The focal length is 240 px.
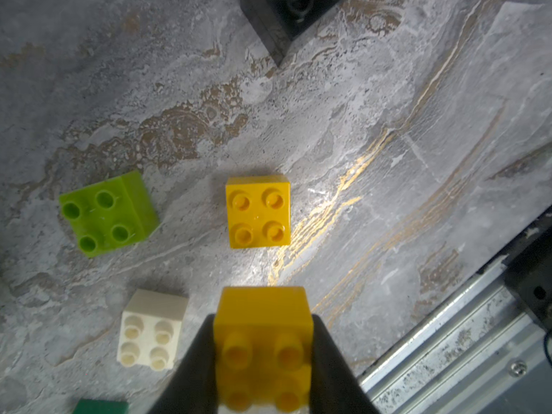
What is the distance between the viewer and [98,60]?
0.109 meters

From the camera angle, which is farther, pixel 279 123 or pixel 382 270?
pixel 382 270

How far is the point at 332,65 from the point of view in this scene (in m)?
0.119

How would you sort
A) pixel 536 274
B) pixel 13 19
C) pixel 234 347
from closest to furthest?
pixel 234 347
pixel 13 19
pixel 536 274

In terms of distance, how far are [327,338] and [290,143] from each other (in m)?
0.087

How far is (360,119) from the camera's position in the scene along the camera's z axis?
0.422ft

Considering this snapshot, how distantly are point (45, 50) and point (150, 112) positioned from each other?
52mm

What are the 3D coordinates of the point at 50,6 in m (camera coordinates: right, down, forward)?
(-0.102, -0.085, 0.101)

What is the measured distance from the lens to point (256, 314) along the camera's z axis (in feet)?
0.256

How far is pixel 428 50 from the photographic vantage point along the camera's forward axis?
4.80 inches

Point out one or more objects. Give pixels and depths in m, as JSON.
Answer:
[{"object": "yellow brick", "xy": [263, 324], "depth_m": 0.074}]

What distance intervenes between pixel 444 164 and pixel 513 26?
0.069m

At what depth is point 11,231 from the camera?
0.419 feet

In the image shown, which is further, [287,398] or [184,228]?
[184,228]

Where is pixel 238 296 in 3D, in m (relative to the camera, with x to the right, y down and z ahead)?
(-0.013, 0.029, 0.086)

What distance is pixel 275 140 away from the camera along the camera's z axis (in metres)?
0.127

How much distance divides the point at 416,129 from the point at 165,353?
7.14 inches

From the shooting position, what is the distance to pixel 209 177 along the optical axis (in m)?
0.130
